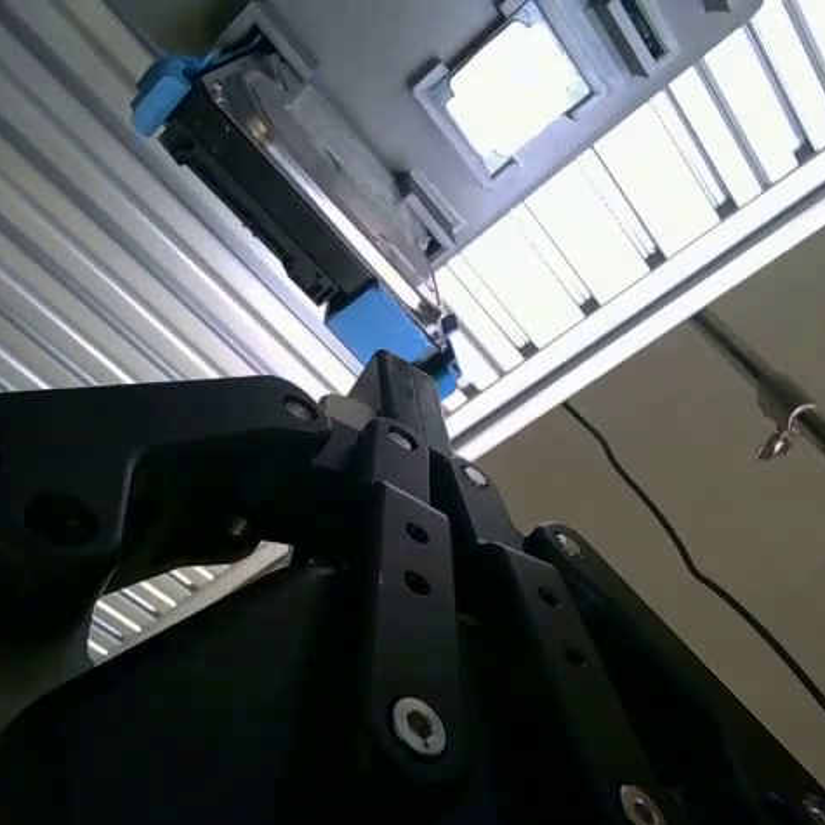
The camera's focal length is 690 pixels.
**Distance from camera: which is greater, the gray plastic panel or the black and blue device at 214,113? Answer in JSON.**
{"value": "gray plastic panel"}

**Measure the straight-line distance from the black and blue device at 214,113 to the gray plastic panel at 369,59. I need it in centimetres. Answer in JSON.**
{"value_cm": 15.0}

